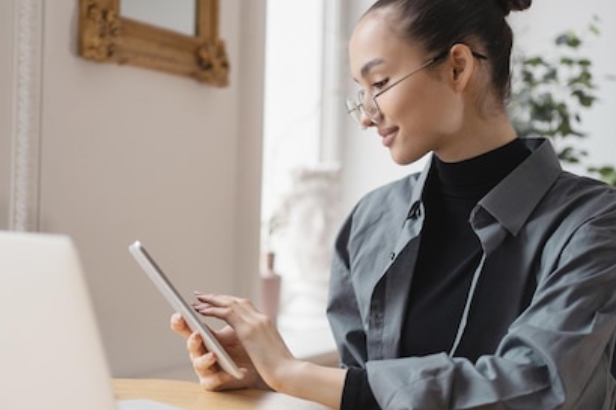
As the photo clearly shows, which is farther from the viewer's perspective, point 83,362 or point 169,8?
point 169,8

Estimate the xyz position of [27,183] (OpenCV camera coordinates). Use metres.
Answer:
(-0.61, -0.05, 2.04)

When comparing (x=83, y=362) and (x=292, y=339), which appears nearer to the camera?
(x=83, y=362)

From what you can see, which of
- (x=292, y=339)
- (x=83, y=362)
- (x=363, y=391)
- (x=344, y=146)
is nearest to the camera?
(x=83, y=362)

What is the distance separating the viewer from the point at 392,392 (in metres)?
1.16

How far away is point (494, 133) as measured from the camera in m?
1.56

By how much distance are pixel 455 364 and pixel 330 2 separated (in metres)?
2.86

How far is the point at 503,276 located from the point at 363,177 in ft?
8.29

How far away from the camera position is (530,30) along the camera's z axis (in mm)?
3850

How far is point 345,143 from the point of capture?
155 inches

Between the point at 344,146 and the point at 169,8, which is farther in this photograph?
the point at 344,146

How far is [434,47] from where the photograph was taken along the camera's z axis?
1.47 meters

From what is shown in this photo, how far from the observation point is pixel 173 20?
8.03ft

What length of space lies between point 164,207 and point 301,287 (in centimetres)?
124

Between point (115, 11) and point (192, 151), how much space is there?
48cm

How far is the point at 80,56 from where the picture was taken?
85.3 inches

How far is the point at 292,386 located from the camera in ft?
4.05

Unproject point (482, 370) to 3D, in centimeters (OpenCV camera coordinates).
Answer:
(22, 20, 117)

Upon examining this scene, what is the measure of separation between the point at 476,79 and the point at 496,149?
0.39 ft

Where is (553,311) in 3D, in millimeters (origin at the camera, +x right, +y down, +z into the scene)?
(311, 135, 1214)

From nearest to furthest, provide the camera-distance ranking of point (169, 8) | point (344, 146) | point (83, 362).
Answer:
point (83, 362) → point (169, 8) → point (344, 146)

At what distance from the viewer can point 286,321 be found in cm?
355

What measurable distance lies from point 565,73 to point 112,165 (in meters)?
2.16
